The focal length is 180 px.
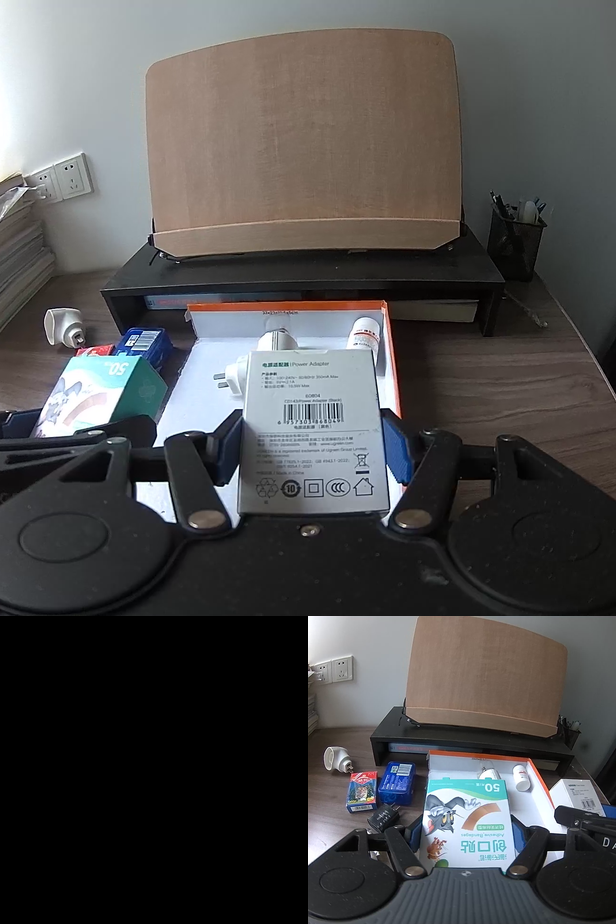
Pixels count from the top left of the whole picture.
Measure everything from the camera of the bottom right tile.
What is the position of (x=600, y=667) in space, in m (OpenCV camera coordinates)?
(0.503, -0.389, 0.415)

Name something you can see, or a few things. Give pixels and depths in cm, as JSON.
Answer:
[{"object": "playing card pack", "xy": [361, 791], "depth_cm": 28.8}, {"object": "orange-rimmed white tray", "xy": [537, 805], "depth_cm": 33.7}, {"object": "black charger", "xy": [383, 817], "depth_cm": 25.2}, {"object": "white plug", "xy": [337, 759], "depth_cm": 31.6}, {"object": "blue tin", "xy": [397, 782], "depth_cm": 30.1}, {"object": "black riser", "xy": [468, 734], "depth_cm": 38.2}]

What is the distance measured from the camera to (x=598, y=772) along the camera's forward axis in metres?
0.734

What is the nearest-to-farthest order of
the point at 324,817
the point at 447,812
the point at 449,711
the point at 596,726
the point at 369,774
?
the point at 447,812, the point at 324,817, the point at 369,774, the point at 449,711, the point at 596,726

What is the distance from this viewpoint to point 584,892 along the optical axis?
37 mm

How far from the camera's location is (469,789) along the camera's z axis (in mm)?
144

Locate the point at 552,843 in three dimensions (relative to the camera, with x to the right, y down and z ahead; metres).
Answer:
(0.053, 0.043, 0.087)

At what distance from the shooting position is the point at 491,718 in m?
0.390

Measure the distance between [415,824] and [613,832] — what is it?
130 mm

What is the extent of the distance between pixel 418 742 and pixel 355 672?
0.355 meters

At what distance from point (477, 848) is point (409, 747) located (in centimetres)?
35.4

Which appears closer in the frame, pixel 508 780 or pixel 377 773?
pixel 377 773

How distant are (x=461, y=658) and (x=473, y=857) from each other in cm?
38.6

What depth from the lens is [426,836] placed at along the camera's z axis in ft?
0.384

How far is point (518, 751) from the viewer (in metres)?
0.377

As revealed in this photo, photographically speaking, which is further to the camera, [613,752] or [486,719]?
[613,752]

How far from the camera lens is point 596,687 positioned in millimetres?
467

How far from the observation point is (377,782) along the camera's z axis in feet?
1.056
